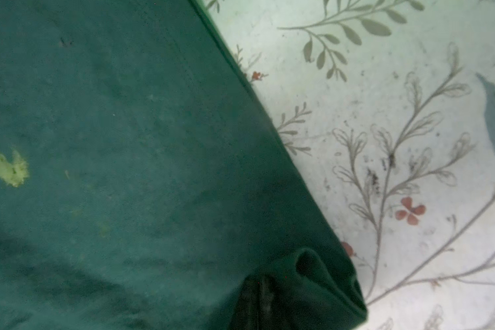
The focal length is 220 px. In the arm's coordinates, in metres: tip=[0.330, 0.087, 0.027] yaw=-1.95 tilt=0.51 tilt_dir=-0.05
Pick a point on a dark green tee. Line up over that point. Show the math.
Dark green tee: pixel (132, 195)
Where the gripper would land: (261, 273)
Offset right in the picture ≈ -0.065 m
Offset up in the picture ≈ 0.034 m
Picture right, in the arm's axes = (cos(yaw), sin(yaw)) = (cos(-1.95), sin(-1.95)) = (-0.370, -0.929)
Picture up, in the arm's axes = (-sin(yaw), cos(yaw)) = (0.929, -0.370)
Move = offset right · picture right + offset up · picture up = -0.065 · (-0.370, -0.929) + 0.034 · (0.929, -0.370) = (0.056, 0.048) m
New position = tip + move = (0.330, 0.087) + (0.056, 0.048) = (0.386, 0.135) m
Length of the move = √(0.056² + 0.048²) = 0.074 m
Lined up already (within 0.02 m)? 0.074 ≥ 0.02, so no
